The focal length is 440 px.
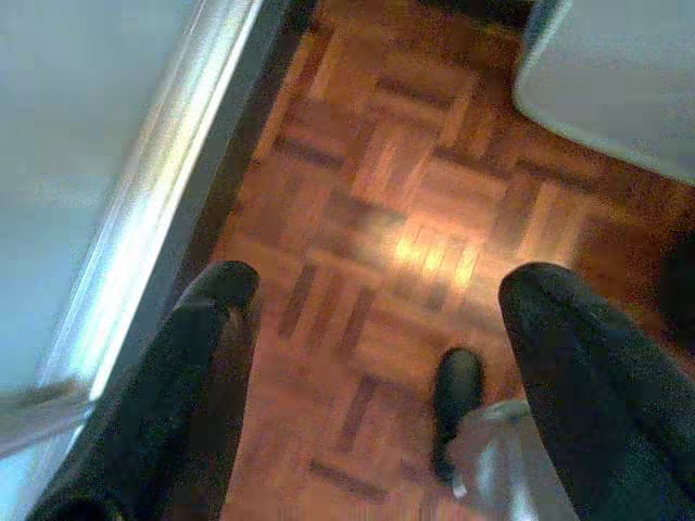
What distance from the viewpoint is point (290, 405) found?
66.3 cm

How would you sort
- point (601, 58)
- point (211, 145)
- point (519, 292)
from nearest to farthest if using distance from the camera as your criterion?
point (519, 292) → point (601, 58) → point (211, 145)

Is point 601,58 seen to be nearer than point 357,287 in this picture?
Yes

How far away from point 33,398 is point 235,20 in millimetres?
550

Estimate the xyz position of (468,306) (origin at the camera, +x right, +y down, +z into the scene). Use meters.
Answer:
(0.172, 0.067, 0.648)

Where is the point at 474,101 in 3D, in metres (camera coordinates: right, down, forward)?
(0.188, -0.242, 0.673)

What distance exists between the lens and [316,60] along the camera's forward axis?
2.344 ft

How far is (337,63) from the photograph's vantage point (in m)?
0.710

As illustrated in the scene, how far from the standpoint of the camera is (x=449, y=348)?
64.5cm

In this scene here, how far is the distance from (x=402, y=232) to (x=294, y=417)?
1.044 feet

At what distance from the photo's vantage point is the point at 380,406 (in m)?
0.648

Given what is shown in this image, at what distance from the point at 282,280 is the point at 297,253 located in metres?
0.047

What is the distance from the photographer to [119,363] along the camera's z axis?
574 millimetres

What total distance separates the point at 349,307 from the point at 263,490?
0.976ft

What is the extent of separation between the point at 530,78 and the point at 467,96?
13.8cm

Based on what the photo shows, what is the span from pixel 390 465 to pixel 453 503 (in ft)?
0.326

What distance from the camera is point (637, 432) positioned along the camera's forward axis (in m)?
0.060

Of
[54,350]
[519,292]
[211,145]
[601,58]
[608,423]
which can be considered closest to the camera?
[608,423]

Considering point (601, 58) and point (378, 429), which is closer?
point (601, 58)

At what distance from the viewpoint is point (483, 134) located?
668 mm

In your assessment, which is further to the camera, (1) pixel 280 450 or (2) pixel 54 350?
(1) pixel 280 450

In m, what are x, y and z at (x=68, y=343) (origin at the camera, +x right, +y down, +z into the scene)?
(-0.339, 0.100, 0.534)

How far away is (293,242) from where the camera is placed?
685 millimetres
